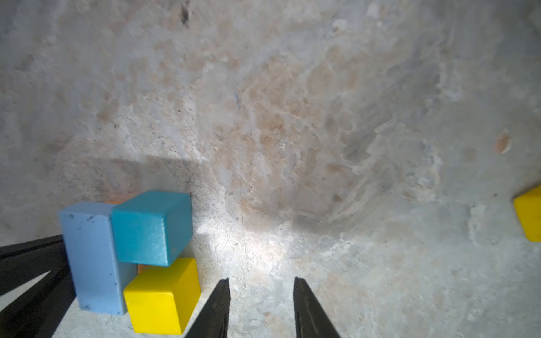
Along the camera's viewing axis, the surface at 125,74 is 4.2 inches out.
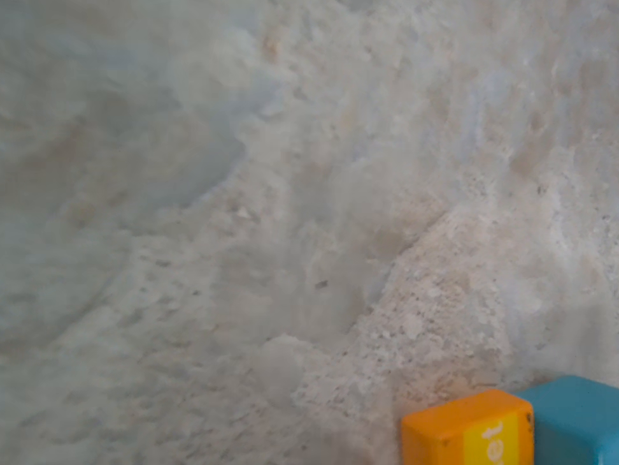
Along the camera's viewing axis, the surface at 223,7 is 3.3 inches out.
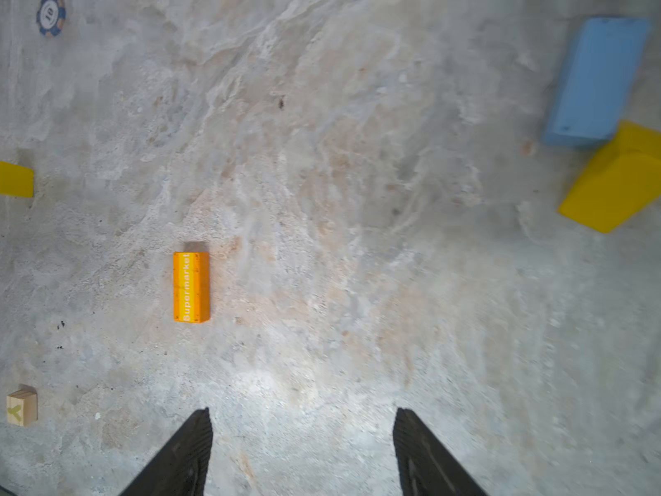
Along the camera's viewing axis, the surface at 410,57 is 8.5 inches out.
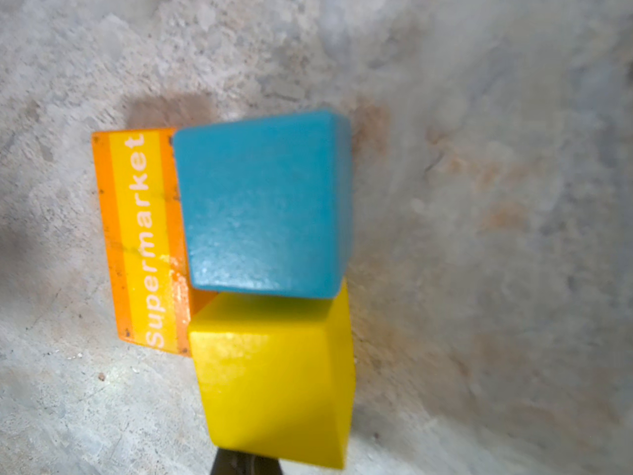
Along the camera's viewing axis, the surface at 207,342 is 2.6 inches out.
